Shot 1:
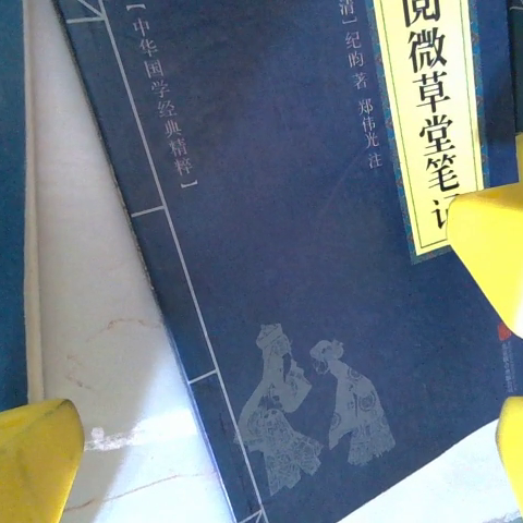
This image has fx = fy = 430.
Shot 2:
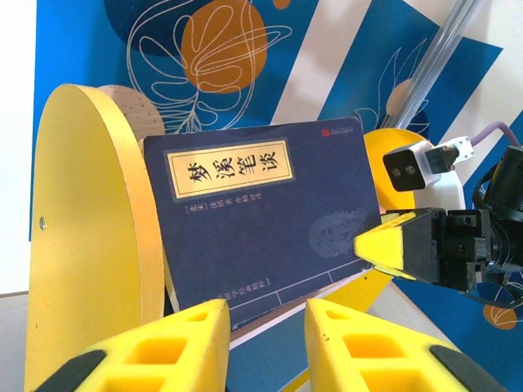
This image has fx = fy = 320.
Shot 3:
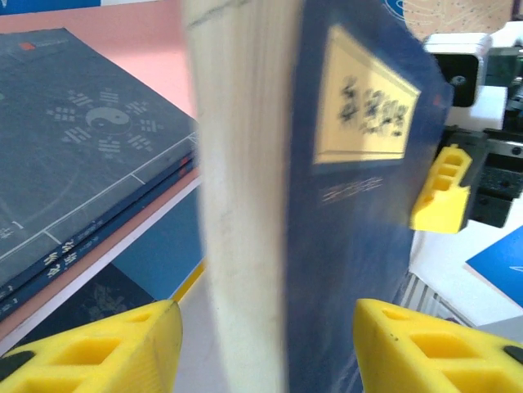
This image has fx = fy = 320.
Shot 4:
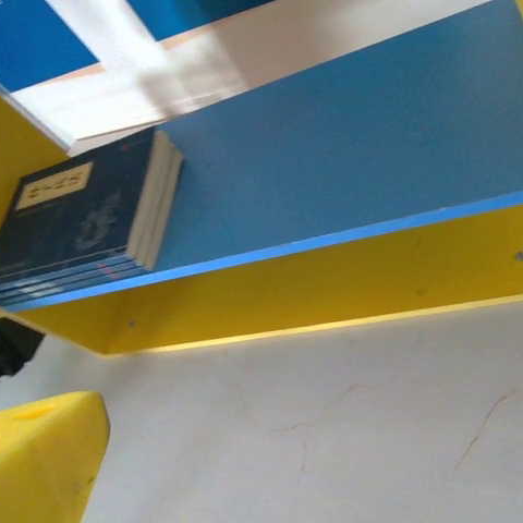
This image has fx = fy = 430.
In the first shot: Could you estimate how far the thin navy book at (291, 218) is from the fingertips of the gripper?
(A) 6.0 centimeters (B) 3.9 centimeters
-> (A) 6.0 centimeters
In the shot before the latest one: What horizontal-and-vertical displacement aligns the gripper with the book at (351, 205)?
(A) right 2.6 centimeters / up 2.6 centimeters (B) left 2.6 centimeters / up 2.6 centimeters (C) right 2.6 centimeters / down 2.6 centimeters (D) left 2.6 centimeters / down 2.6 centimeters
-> (A) right 2.6 centimeters / up 2.6 centimeters
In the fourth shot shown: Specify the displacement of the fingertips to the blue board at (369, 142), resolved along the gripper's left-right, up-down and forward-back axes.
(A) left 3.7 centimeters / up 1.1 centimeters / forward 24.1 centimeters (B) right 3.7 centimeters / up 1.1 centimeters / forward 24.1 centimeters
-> (B) right 3.7 centimeters / up 1.1 centimeters / forward 24.1 centimeters
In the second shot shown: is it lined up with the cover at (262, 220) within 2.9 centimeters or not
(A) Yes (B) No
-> (B) No
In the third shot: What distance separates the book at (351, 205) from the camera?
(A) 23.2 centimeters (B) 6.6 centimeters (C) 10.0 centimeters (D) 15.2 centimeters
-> (C) 10.0 centimeters
